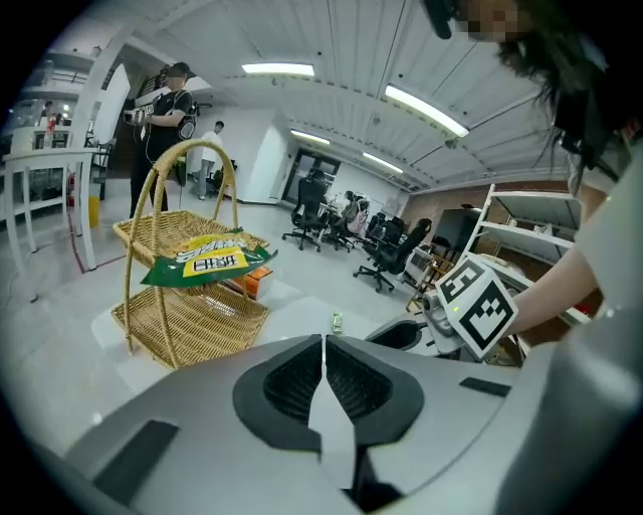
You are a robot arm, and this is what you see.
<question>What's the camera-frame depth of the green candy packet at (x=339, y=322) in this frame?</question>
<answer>About 453 mm</answer>
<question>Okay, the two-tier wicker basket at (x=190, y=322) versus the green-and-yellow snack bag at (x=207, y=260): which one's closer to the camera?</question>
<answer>The green-and-yellow snack bag</answer>
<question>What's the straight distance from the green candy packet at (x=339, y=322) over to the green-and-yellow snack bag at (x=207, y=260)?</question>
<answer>About 412 mm</answer>
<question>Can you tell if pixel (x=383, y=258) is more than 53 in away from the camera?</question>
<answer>Yes</answer>
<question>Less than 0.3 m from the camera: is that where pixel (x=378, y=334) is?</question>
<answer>Yes</answer>
